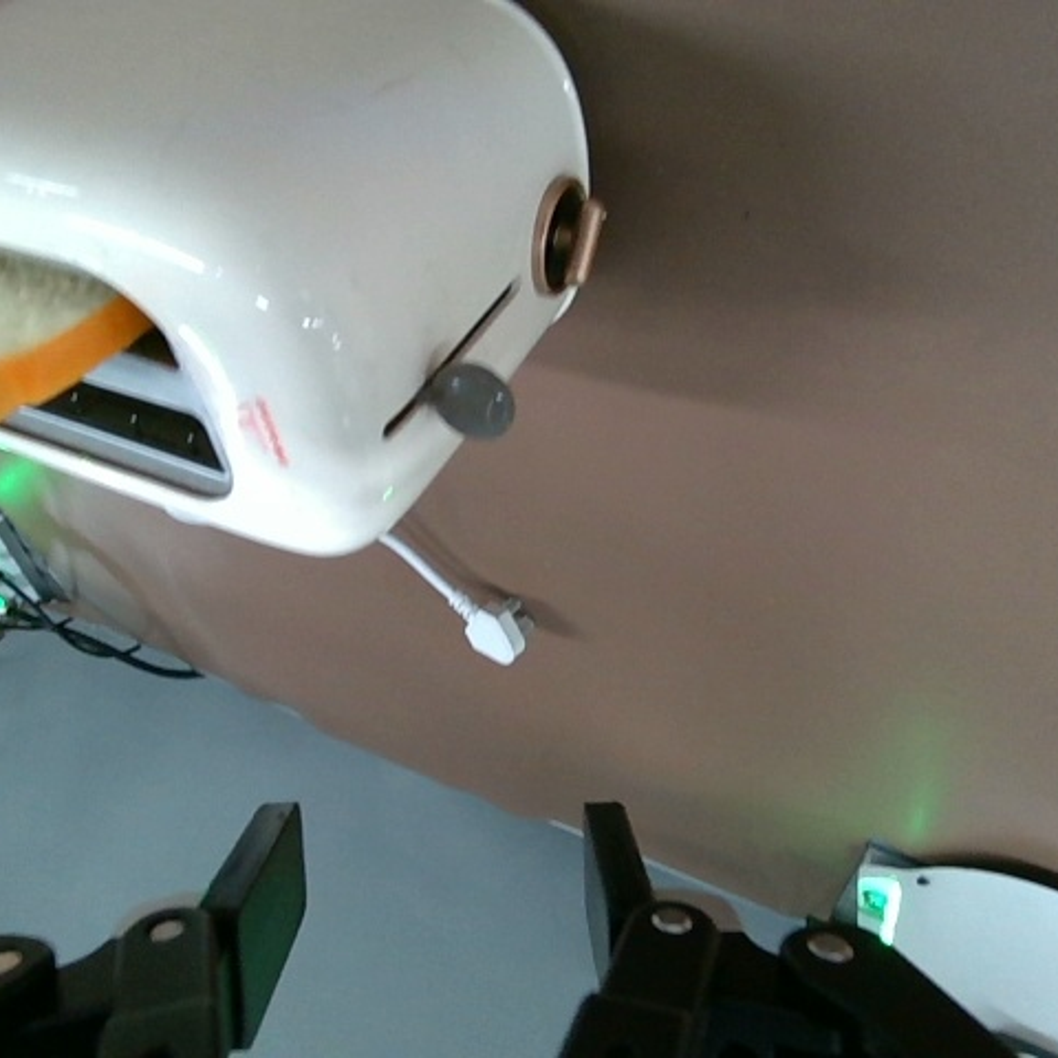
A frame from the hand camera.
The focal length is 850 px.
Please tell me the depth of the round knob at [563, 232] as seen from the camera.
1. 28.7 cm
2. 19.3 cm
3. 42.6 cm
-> 1.
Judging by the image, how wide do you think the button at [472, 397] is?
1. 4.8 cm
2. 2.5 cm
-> 2.
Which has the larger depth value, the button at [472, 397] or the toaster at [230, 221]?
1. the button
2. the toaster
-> 1.
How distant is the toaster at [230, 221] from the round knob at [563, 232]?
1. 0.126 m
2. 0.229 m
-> 1.
